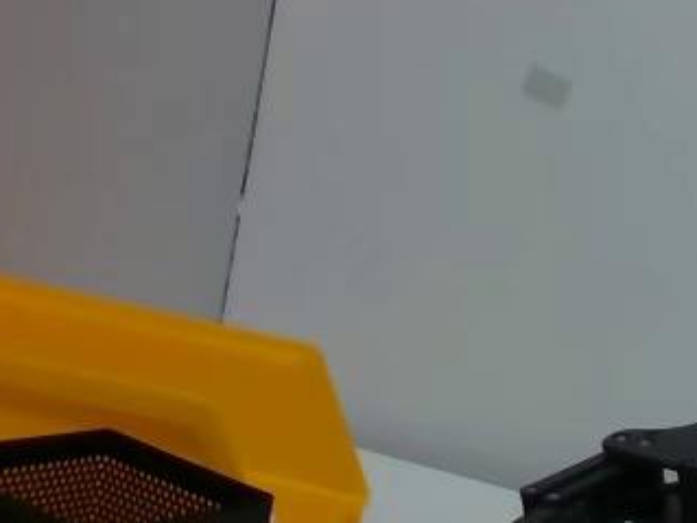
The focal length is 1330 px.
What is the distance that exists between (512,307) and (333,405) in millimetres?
339

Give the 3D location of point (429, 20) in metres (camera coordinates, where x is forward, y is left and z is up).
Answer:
(0.894, -0.054, 0.160)

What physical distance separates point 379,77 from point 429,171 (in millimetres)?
72

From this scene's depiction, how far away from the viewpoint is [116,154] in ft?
2.589

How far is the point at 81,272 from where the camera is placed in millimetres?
784

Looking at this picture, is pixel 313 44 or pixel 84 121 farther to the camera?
pixel 313 44

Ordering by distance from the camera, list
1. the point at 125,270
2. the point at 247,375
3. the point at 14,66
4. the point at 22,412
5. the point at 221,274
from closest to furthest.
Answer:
1. the point at 22,412
2. the point at 247,375
3. the point at 14,66
4. the point at 125,270
5. the point at 221,274

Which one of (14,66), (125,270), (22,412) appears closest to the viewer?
(22,412)

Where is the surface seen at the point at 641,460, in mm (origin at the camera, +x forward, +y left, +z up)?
(410, -92, -63)

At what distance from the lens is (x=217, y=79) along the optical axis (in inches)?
34.63

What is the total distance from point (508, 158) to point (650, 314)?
14.0 centimetres

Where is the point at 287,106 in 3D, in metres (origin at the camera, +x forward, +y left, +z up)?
(0.929, 0.042, 0.107)

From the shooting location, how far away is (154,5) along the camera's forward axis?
793 mm

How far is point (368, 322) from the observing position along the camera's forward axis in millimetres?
922

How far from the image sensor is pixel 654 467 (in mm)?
407

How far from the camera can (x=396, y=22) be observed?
2.957 ft

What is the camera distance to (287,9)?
92.4 centimetres

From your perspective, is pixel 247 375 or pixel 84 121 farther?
pixel 84 121

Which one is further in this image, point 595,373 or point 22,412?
point 595,373

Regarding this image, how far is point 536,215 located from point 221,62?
22.8 cm

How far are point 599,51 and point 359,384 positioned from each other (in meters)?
0.278

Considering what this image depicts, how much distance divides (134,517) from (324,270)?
20.43 inches

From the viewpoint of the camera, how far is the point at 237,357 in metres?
0.578
